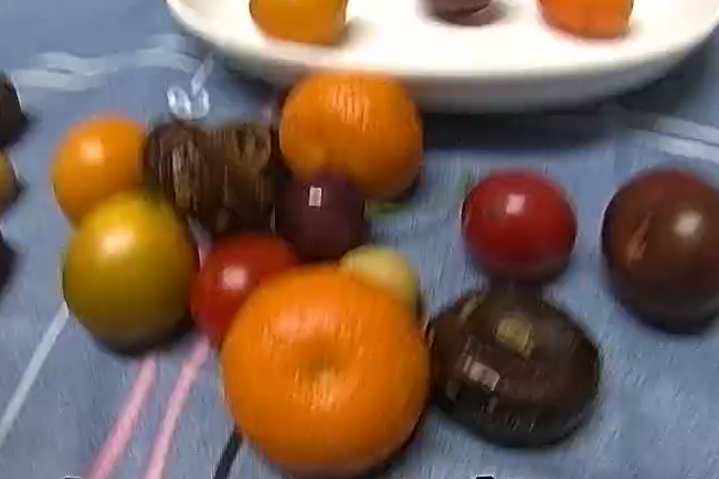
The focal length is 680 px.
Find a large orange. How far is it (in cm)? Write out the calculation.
Location: (325, 372)
Endpoints: (222, 381), (428, 364)
Size in pixels = sqrt((428 - 222)^2 + (381 - 364)^2) = 207 px
Real size ≈ 4.3 cm
Distance from the camera = focal length * real size / size in pixels = 680 * 4.3 / 207 = 14.1 cm
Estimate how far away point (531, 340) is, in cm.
14.5
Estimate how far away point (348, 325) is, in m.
0.135
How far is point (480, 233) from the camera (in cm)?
17.4
